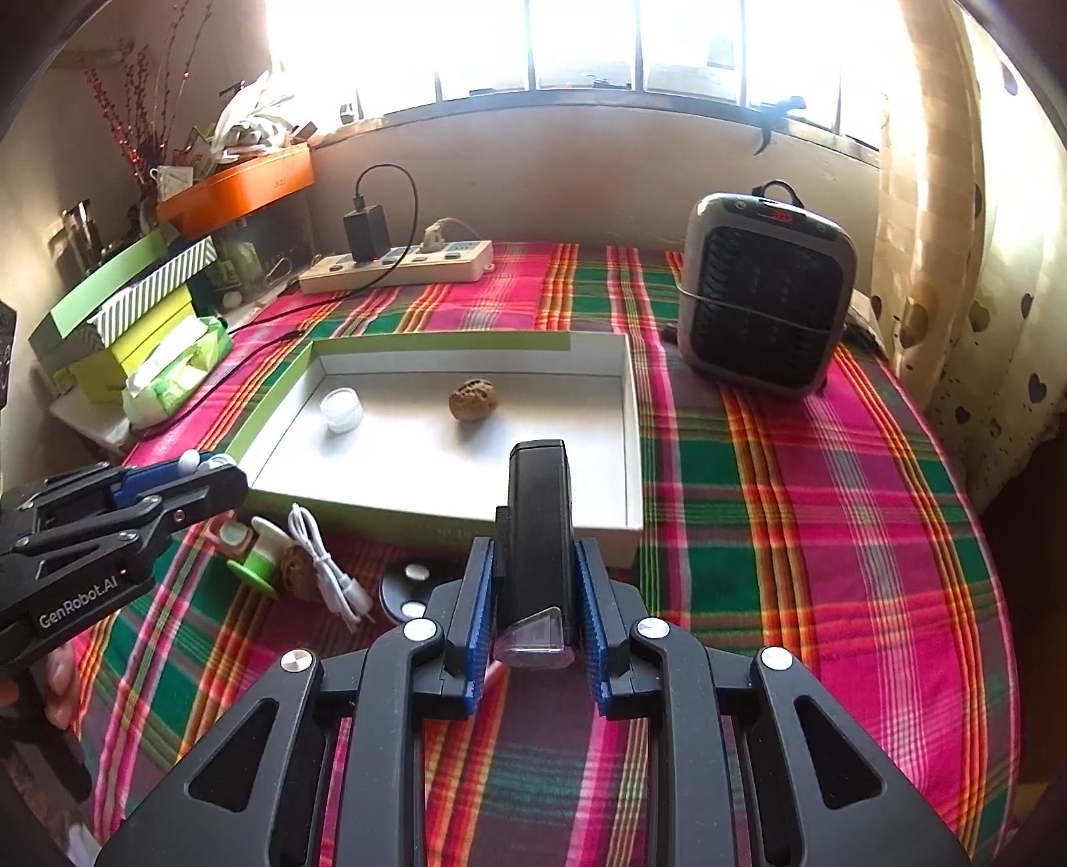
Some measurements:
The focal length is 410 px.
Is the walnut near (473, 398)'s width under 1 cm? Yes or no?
no
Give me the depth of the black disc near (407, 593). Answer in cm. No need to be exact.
16 cm
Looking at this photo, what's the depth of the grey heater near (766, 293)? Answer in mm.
209 mm
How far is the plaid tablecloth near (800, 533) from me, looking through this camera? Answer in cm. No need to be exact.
18 cm
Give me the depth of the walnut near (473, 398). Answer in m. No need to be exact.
0.24 m
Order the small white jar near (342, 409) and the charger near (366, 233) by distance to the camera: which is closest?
the small white jar
